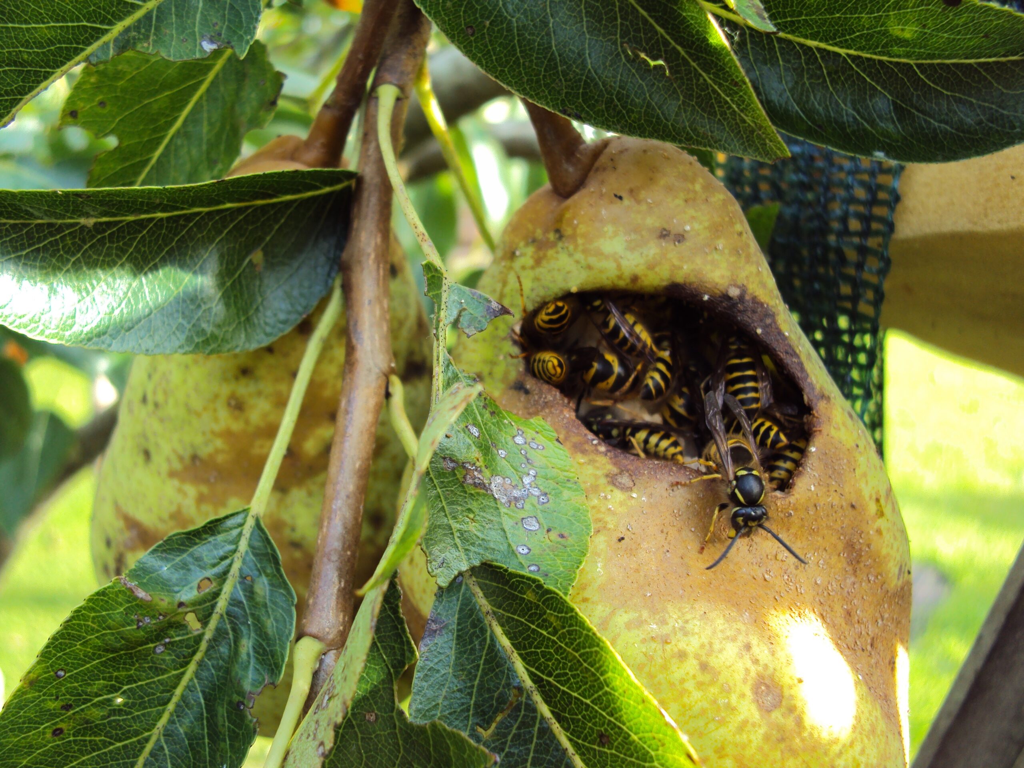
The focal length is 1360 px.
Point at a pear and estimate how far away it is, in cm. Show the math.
Pixel: (231, 443)
Opposite edges: (91, 537), (427, 352)
Apparent size = √((427 - 91)² + (537 - 352)²) = 384 px
Actual size ≈ 5.3 cm
Distance = focal length · actual size / apparent size = 1360 · 5.3 / 384 = 18.8 cm
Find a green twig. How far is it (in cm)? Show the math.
Pixel: (419, 231)
Opposite edges: (379, 87), (441, 394)
Apparent size = √((441 - 379)² + (394 - 87)²) = 313 px
Actual size ≈ 4.0 cm
Distance = focal length · actual size / apparent size = 1360 · 4.0 / 313 = 17.4 cm
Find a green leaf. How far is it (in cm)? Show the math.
Pixel: (171, 115)
Opposite edges: (63, 125), (280, 90)
Apparent size = √((280 - 63)² + (125 - 90)²) = 220 px
Actual size ≈ 3.2 cm
Distance = focal length · actual size / apparent size = 1360 · 3.2 / 220 = 19.8 cm
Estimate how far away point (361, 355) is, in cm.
16.8
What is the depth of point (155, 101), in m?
0.193
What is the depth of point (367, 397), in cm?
16.5
